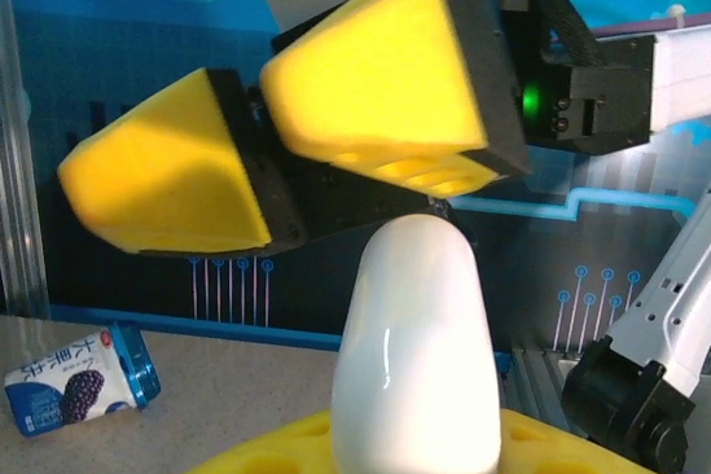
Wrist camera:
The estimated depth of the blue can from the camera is 47 centimeters.
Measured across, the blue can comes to 7 centimeters.
